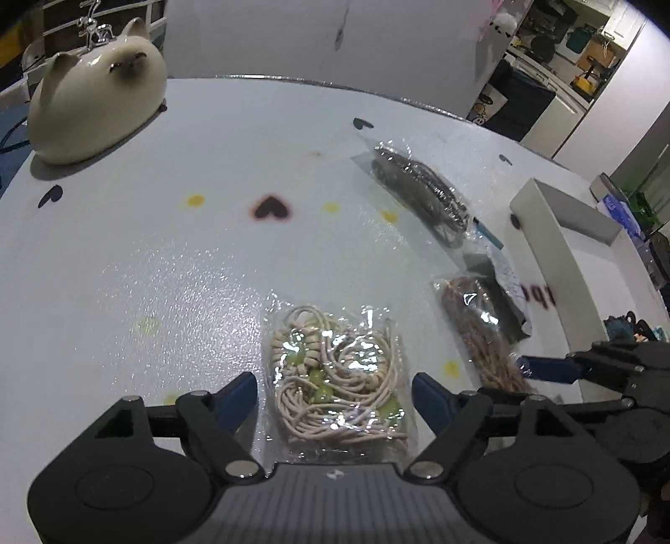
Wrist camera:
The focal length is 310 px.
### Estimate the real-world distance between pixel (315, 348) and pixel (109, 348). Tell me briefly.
The distance from pixel (315, 348) to pixel (109, 348) is 12.9 cm.

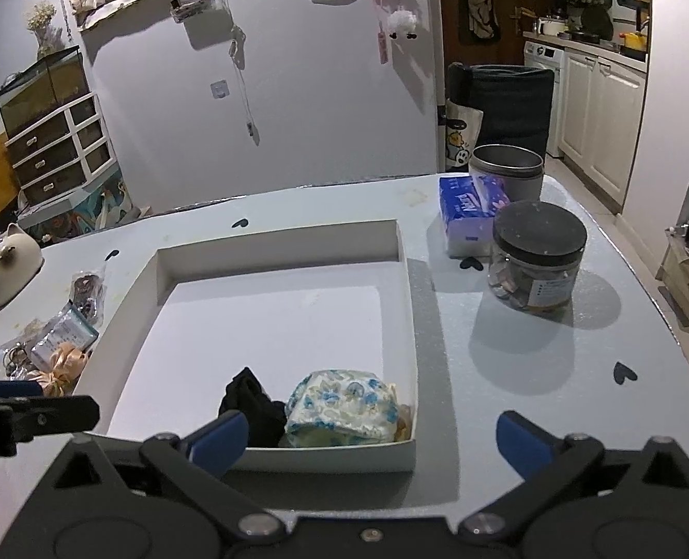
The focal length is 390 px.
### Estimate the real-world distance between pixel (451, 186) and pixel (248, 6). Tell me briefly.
The distance from pixel (451, 186) to pixel (248, 6) is 95.3 cm.

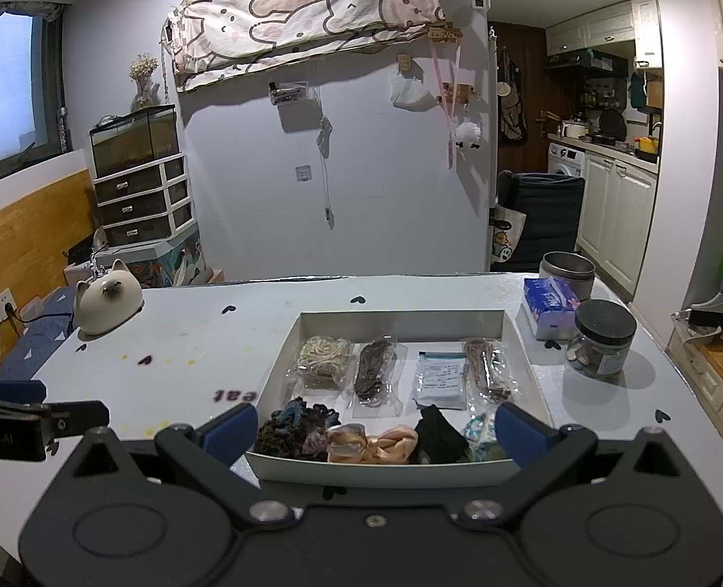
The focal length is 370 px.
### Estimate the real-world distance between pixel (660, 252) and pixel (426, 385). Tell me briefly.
The distance from pixel (660, 252) to pixel (426, 385) is 182.4 cm.

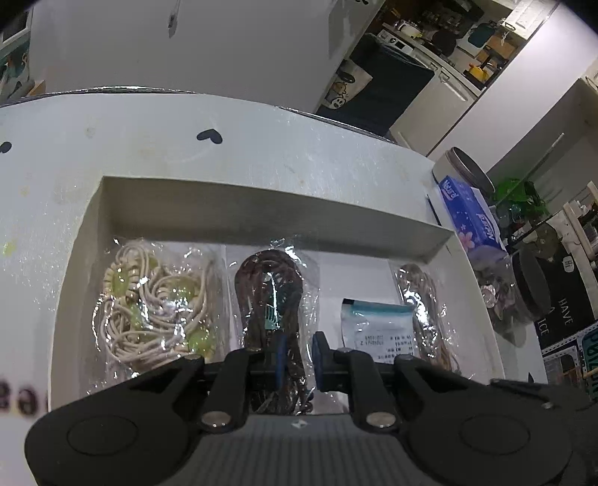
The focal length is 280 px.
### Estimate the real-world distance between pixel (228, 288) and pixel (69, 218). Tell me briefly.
The distance from pixel (228, 288) to pixel (69, 218) is 14.6 cm.

